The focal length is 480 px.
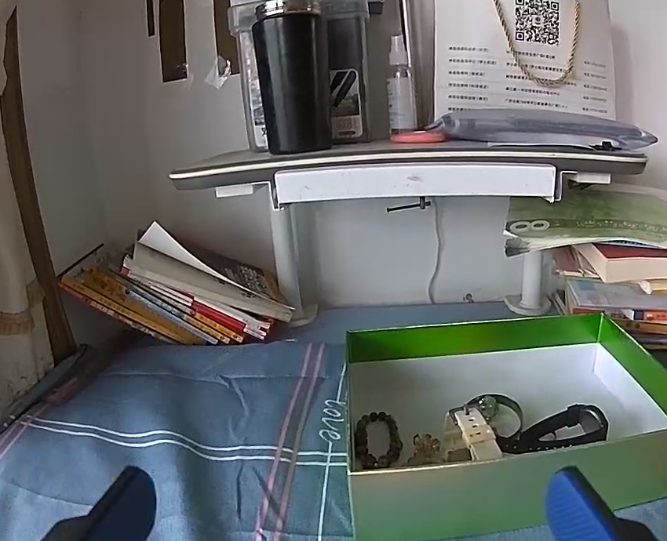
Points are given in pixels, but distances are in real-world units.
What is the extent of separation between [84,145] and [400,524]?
0.69 m

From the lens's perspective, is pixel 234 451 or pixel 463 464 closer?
pixel 463 464

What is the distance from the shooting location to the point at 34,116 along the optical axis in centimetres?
54.6

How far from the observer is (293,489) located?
357mm

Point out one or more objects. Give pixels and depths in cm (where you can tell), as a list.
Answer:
- black watch [566, 426]: 37.7 cm
- brown bead bracelet [377, 441]
- green box [515, 502]: 27.6 cm
- dark green ring-shaped bracelet [495, 406]
- black flask [291, 73]: 43.3 cm
- small raised desk [404, 168]: 39.7 cm

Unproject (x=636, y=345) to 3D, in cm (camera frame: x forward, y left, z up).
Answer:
(38.0, -28.0, -6.2)

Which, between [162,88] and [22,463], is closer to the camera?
[22,463]

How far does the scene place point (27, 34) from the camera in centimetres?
50.9

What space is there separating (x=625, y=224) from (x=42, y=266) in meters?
0.68

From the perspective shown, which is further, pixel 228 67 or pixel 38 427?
pixel 228 67

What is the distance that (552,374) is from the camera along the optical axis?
1.525ft

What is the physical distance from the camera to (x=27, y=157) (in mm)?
513

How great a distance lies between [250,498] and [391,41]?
49.7cm

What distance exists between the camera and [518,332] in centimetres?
45.3

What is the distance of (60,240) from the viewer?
610 millimetres

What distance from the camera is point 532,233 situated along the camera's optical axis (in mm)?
453

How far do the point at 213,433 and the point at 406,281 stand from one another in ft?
1.31

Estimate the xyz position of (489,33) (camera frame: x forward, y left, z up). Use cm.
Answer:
(49.8, -17.7, 28.4)
